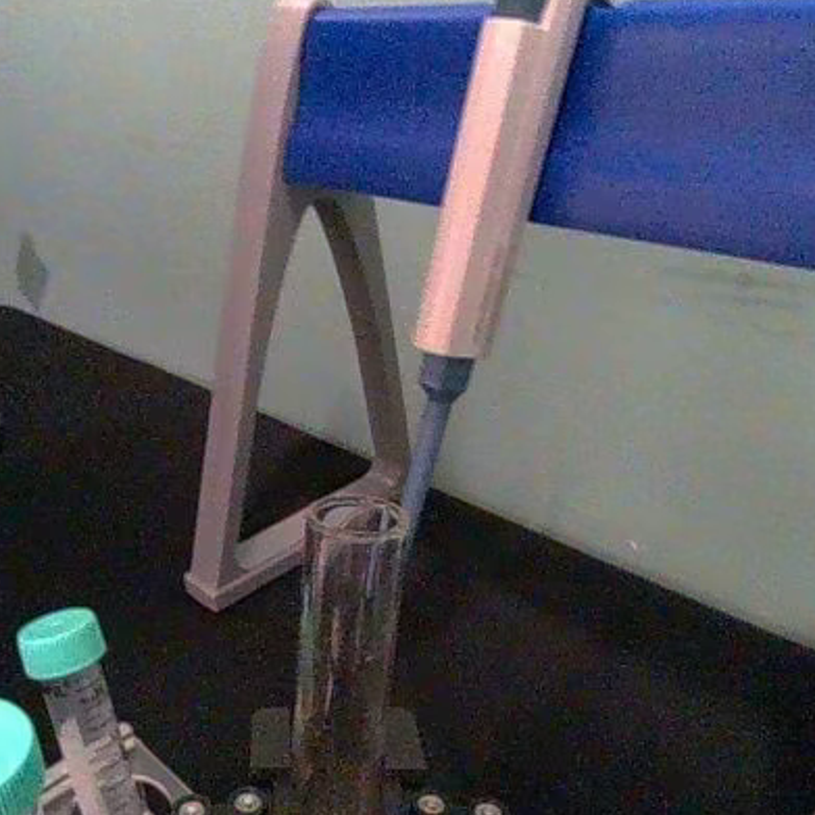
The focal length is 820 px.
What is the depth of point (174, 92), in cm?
56.6
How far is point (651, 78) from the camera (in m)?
0.240
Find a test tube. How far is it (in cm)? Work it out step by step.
Position in the image: (326, 686)
Opposite edges: (296, 694), (384, 700)
Span in pixels = √((384 - 296)² + (700 - 694)²) = 88 px
Real span ≈ 1.5 cm
Depth = focal length × real span / span in pixels = 820 × 1.5 / 88 = 14.0 cm
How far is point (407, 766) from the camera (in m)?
0.145
